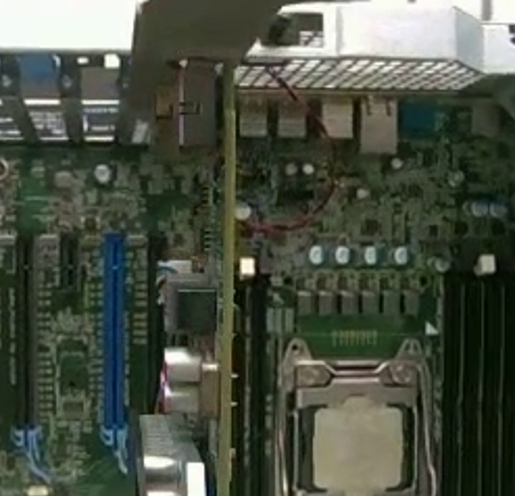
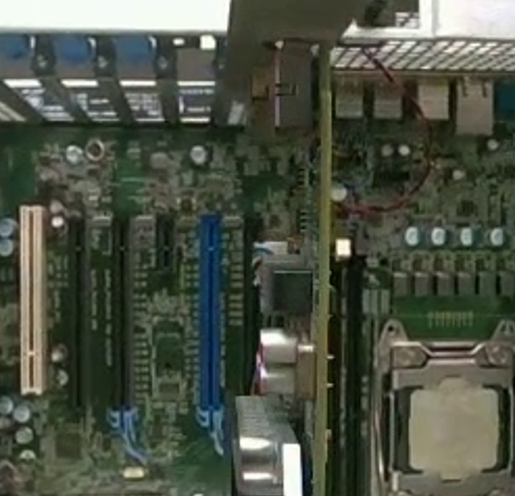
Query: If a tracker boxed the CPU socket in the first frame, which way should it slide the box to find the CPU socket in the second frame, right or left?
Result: Right.
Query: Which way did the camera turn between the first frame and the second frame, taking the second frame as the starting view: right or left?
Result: Right.
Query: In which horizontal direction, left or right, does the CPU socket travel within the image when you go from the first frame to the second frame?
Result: Right.
